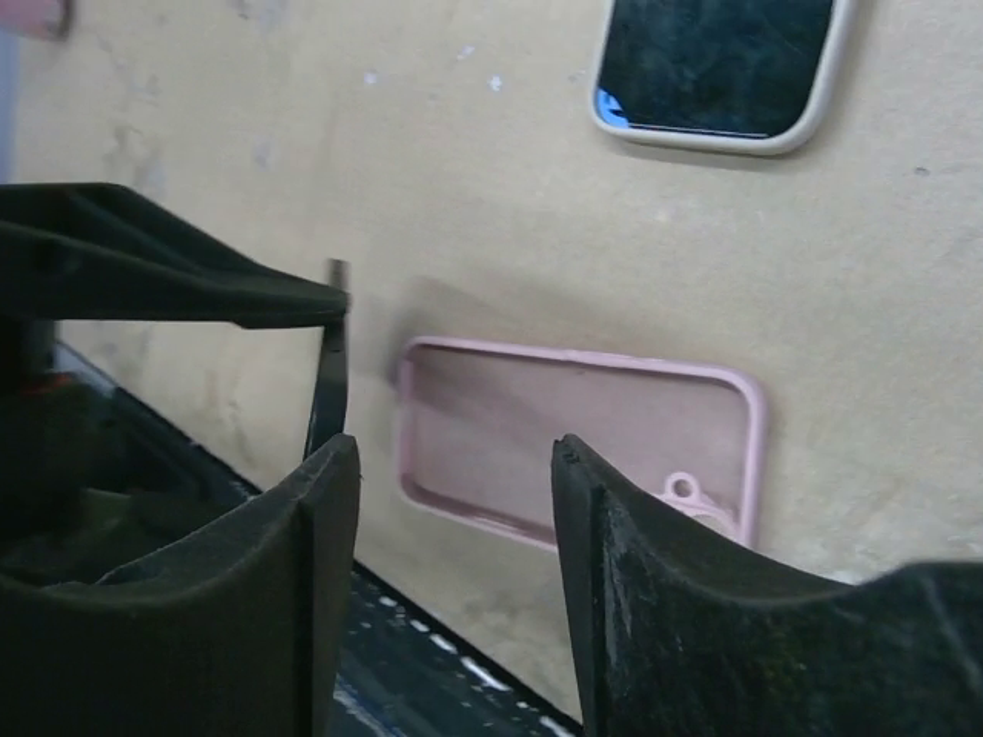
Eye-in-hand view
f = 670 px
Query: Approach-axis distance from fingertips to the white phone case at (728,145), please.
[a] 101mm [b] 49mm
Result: a
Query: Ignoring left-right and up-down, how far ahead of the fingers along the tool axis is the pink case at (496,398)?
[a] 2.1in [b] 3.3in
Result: b
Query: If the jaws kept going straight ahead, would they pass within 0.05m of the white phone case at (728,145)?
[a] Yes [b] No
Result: b
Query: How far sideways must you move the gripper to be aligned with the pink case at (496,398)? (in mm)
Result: right by 16mm
